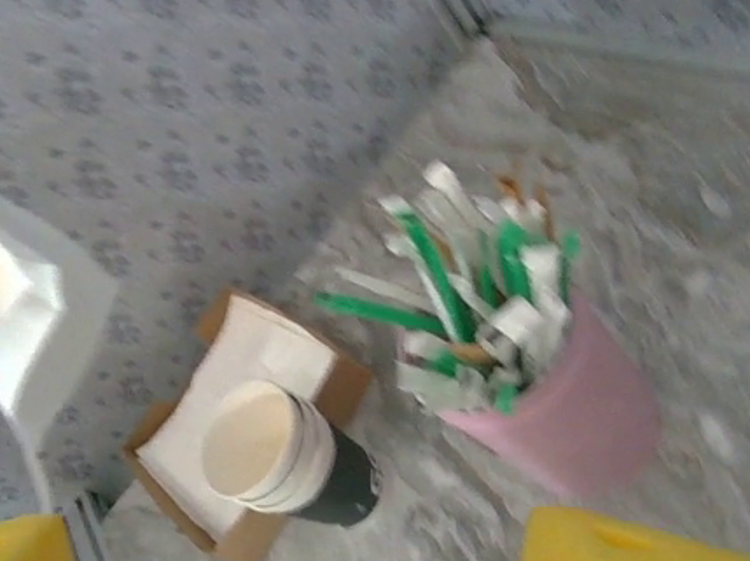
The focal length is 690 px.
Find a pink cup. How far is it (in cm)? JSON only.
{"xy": [579, 432], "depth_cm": 38.9}
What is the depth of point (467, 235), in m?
0.343
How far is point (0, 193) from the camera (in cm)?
63.9
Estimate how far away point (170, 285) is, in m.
0.769
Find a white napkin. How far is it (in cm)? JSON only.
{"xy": [13, 345], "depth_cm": 32.2}
